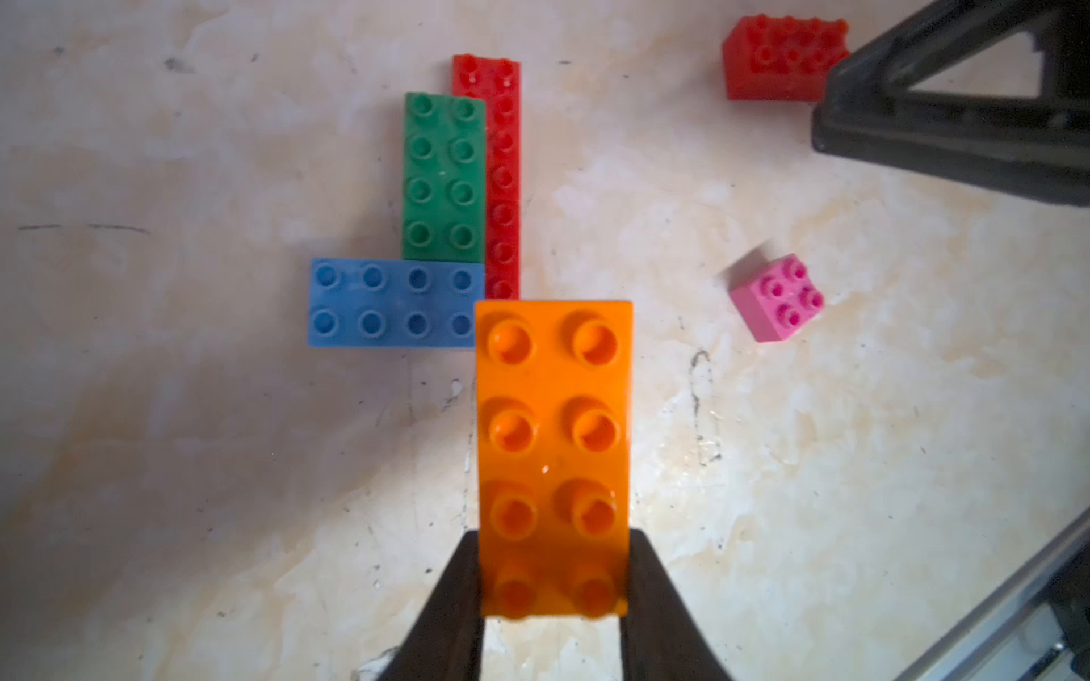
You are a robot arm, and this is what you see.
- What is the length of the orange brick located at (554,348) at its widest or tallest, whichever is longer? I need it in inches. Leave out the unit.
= 2.3
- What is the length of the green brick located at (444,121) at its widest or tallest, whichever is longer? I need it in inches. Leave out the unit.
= 2.5
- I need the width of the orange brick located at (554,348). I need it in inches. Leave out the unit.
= 1.1
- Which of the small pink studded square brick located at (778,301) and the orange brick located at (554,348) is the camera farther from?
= small pink studded square brick
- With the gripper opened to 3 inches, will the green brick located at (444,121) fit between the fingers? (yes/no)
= yes
